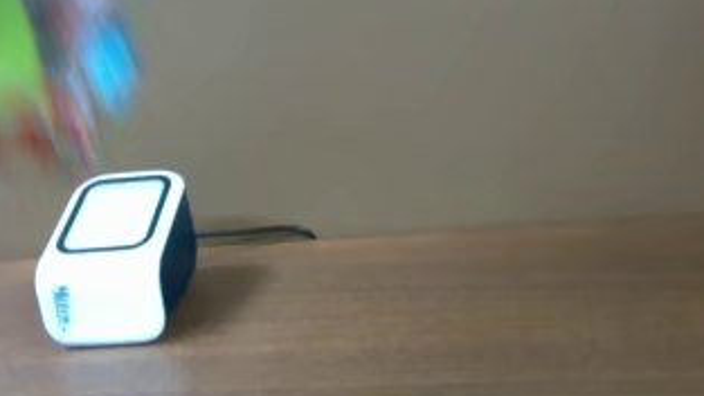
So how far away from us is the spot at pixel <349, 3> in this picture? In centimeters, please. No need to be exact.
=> 57 centimeters
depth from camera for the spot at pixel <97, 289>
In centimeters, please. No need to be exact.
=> 50 centimeters
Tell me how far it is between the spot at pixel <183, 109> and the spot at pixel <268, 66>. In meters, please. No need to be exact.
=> 0.08 meters
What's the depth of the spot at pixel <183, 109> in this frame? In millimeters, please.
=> 619 millimeters
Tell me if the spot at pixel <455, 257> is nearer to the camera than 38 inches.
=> Yes
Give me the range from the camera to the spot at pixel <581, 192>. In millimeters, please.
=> 601 millimeters
